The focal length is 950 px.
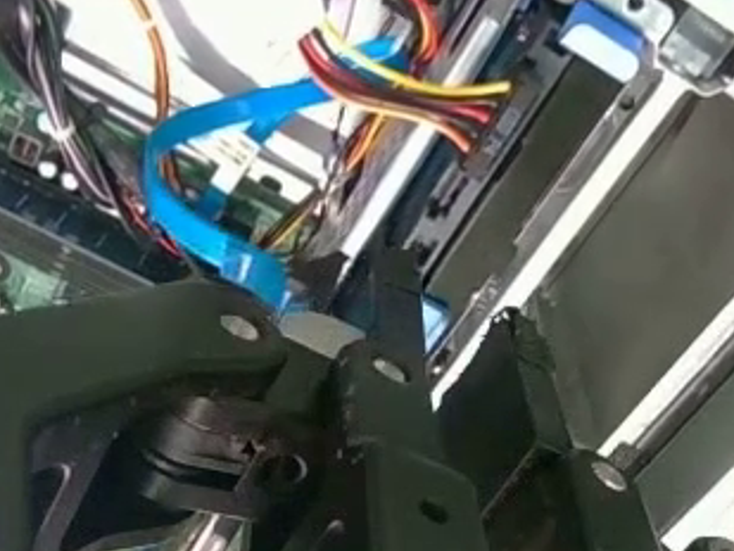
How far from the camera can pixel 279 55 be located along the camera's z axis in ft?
1.189

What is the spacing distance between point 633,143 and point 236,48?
0.193m

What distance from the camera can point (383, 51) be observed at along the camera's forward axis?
27.5cm

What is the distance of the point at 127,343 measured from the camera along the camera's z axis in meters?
0.097

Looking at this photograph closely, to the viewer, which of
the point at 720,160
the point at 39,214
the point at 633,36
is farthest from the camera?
the point at 39,214

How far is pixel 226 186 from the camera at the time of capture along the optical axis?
32.3 cm

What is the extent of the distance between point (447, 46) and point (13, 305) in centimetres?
23.9

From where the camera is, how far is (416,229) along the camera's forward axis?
0.224 meters

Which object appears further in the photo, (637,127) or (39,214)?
(39,214)

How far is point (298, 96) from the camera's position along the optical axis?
0.249m

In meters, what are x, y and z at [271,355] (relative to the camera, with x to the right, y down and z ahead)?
(-0.011, 0.010, 0.113)

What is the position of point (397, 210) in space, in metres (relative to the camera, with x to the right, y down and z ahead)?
(0.008, -0.015, 0.230)

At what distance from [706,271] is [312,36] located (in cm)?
12.2

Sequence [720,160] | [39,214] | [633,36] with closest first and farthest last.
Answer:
[633,36] < [720,160] < [39,214]

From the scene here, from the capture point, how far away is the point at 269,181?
0.376m

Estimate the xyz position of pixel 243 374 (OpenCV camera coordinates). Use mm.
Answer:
(-14, 11, 107)

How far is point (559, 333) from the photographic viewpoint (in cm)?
35.4

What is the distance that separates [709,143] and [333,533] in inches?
10.17

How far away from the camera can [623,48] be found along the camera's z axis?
193 mm

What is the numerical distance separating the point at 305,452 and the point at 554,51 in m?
0.126

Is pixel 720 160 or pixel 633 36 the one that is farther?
pixel 720 160

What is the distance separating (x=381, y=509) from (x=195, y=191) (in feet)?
0.845
